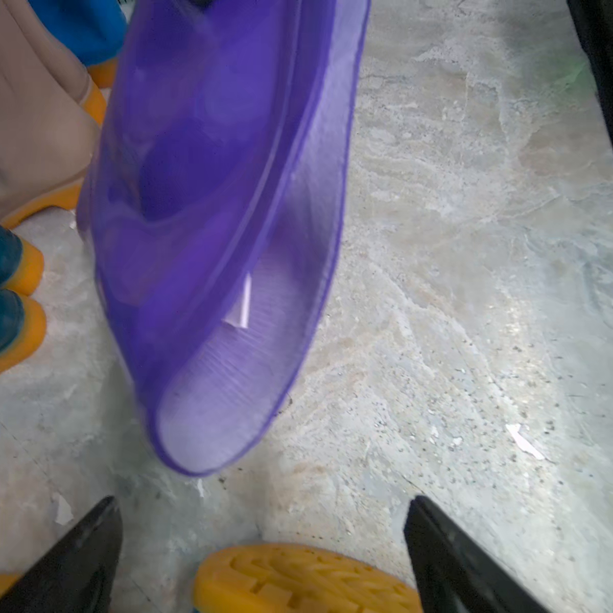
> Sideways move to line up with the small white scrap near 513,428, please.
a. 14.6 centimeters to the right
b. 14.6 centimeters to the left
a
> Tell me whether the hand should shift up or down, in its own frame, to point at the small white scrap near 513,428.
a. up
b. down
b
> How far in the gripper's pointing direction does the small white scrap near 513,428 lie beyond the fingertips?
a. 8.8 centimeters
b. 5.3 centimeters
a
